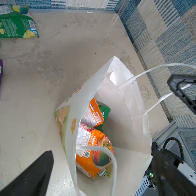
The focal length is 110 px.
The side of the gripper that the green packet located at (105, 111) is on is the right.
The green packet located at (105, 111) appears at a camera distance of 32.2 cm.
